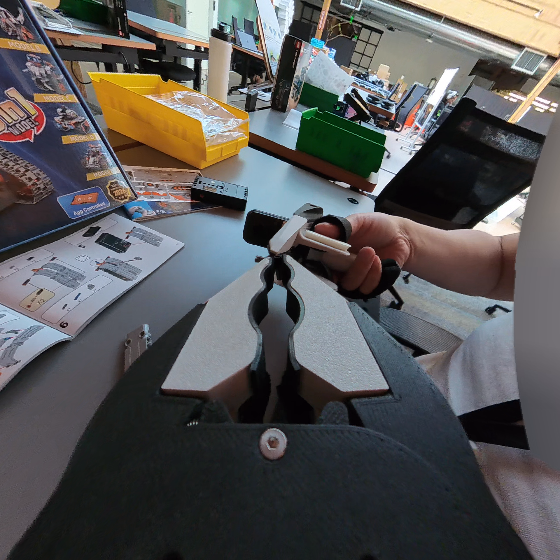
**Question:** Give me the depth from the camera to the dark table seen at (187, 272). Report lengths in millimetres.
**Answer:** About 330 millimetres

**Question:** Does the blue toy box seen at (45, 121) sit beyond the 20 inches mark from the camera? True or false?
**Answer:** False

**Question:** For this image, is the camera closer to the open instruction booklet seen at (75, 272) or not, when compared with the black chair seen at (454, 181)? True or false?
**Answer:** True

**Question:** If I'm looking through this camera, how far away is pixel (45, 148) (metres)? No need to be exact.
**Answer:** About 0.27 metres

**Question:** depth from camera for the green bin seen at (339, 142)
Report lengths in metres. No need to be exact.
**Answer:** About 0.74 metres

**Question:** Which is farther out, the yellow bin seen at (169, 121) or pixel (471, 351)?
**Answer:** The yellow bin seen at (169, 121)

